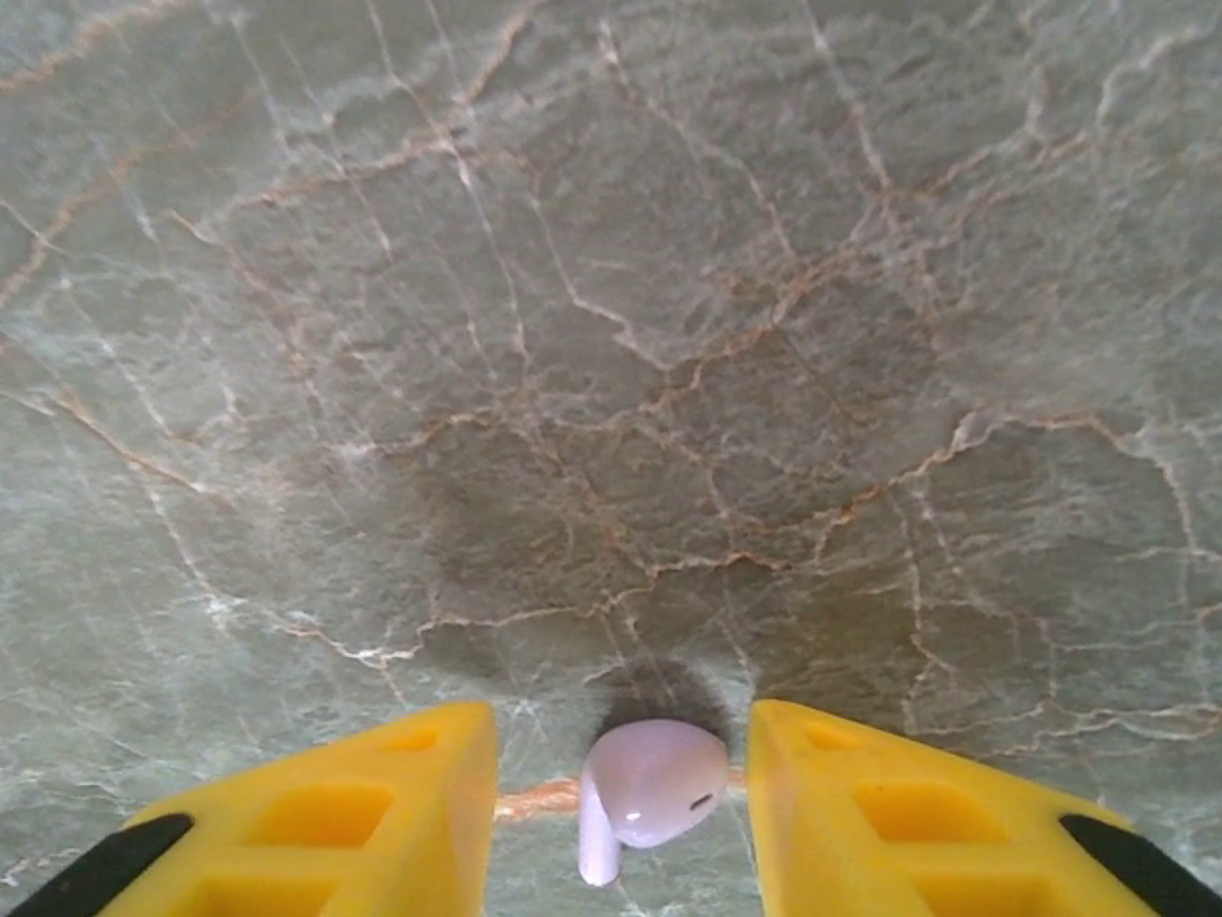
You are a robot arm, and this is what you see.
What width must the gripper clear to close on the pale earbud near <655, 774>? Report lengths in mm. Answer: 14 millimetres wide.
